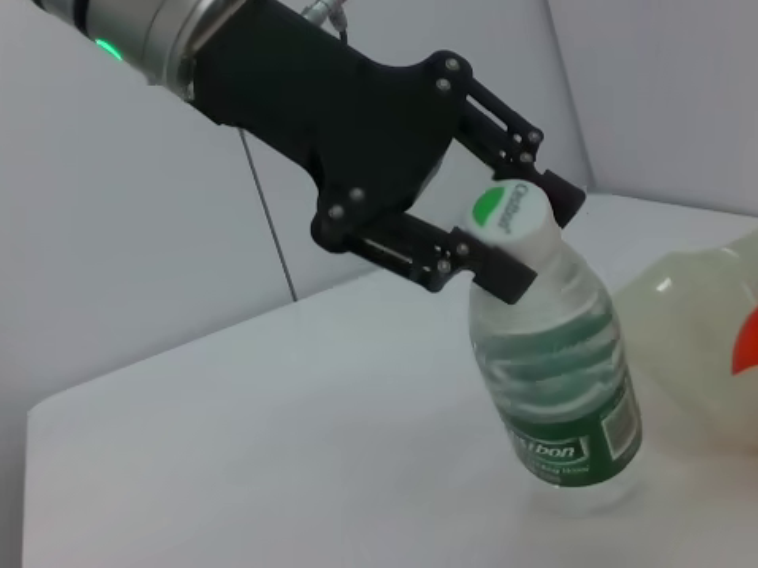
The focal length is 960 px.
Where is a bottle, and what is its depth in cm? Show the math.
Pixel: (549, 354)
Endpoints: (480, 366), (617, 327)
Size in pixels = sqrt((617 - 480)**2 + (366 - 327)**2) = 142 px
True size ~ 6.3 cm
Depth = focal length * true size / size in pixels = 960 * 6.3 / 142 = 42.6 cm
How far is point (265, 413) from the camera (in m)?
0.671
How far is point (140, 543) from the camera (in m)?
0.540
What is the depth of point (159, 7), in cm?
35.7
